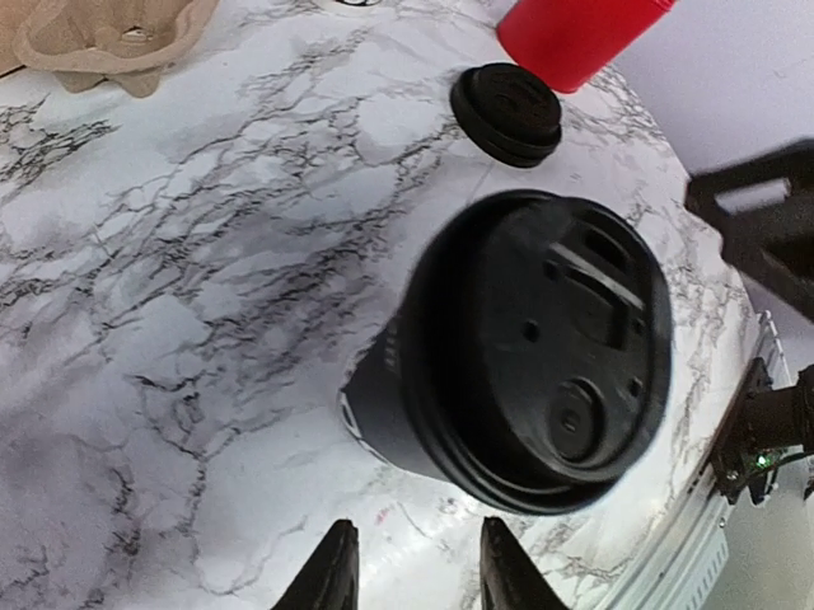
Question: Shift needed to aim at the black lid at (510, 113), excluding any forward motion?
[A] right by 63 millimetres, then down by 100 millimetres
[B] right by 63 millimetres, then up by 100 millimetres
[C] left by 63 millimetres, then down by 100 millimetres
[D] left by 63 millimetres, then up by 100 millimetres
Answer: B

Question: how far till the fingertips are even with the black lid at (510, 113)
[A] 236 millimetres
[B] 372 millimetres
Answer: A

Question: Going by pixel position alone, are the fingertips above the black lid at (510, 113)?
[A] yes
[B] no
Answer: B

